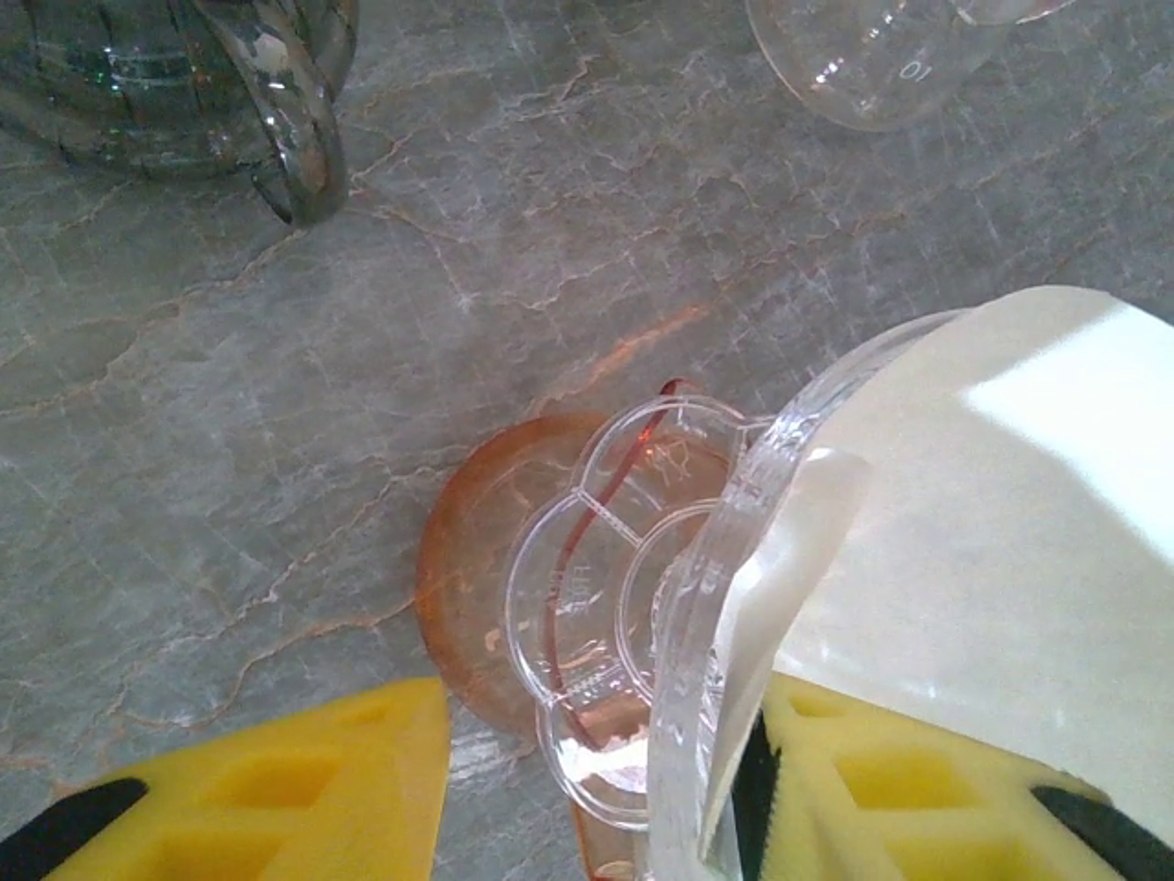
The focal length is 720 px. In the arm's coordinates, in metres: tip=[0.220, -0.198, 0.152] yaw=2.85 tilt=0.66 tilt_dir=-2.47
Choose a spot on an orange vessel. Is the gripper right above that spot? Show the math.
Orange vessel: at (468, 588)
Spot straight below the gripper: (408, 587)
Offset right in the picture ~ 0.018 m
Offset up in the picture ~ -0.002 m
Picture right, in the arm's axes = (cos(yaw), sin(yaw)) = (cos(2.85), sin(2.85)) = (-0.958, 0.287)
Picture up, in the arm's axes = (-sin(yaw), cos(yaw)) = (-0.287, -0.958)
Move = offset right * picture right + offset up * picture up = 0.018 * (-0.958, 0.287) + (-0.002) * (-0.287, -0.958) = (-0.017, 0.007) m
Target = tip + move = (0.220, -0.198) + (-0.017, 0.007) = (0.203, -0.191) m
Distance to move = sqrt((-0.017)**2 + 0.007**2) = 0.018 m
Lined up (within 0.02 m)? 0.018 < 0.02, so yes
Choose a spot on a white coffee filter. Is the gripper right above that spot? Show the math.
White coffee filter: at (991, 551)
Spot straight below the gripper: (408, 587)
Offset right in the picture ~ 0.071 m
Offset up in the picture ~ 0.017 m
Picture right, in the arm's axes = (cos(yaw), sin(yaw)) = (cos(2.85), sin(2.85)) = (-0.958, 0.287)
Picture up, in the arm's axes = (-sin(yaw), cos(yaw)) = (-0.287, -0.958)
Move = offset right * picture right + offset up * picture up = 0.071 * (-0.958, 0.287) + 0.017 * (-0.287, -0.958) = (-0.073, 0.004) m
Target = tip + move = (0.220, -0.198) + (-0.073, 0.004) = (0.147, -0.194) m
Distance to move = sqrt((-0.073)**2 + 0.004**2) = 0.073 m
Lined up (within 0.02 m)? 0.073 >= 0.02, so no
